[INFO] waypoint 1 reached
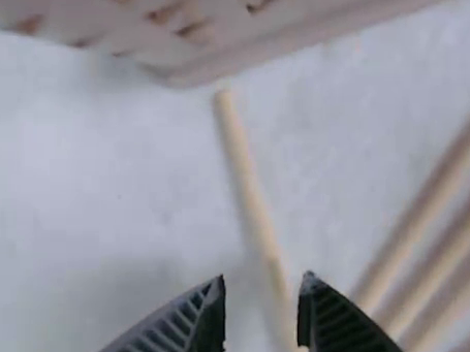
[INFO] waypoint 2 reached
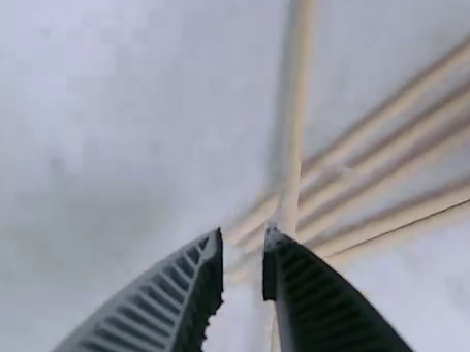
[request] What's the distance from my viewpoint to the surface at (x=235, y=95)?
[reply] 191 millimeters.
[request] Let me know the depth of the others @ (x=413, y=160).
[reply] Its depth is about 180 millimeters.
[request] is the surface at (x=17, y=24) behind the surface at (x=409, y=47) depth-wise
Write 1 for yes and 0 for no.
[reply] 1
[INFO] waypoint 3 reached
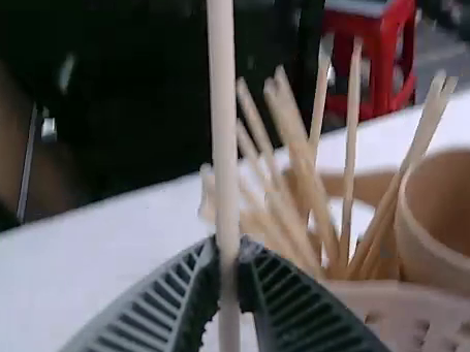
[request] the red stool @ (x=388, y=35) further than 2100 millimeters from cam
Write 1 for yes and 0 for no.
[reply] 0
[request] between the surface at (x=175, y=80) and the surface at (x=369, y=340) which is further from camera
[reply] The surface at (x=175, y=80) is further away.
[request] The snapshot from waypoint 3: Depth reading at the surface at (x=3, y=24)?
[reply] Somewhere near 551 millimeters.
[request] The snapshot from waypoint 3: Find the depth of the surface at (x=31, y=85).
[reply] 635 millimeters or so.
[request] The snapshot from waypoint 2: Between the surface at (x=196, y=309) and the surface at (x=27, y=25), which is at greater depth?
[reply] The surface at (x=27, y=25) is deeper.
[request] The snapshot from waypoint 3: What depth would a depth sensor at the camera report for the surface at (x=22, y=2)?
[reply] It's about 523 millimeters away.
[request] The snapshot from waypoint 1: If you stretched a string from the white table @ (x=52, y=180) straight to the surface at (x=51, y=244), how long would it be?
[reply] roughly 22 millimeters
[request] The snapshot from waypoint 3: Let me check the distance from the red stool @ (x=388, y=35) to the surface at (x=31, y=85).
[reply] I get 990 millimeters.
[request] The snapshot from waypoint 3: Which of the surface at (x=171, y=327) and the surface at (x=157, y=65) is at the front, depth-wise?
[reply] The surface at (x=171, y=327) is nearer.
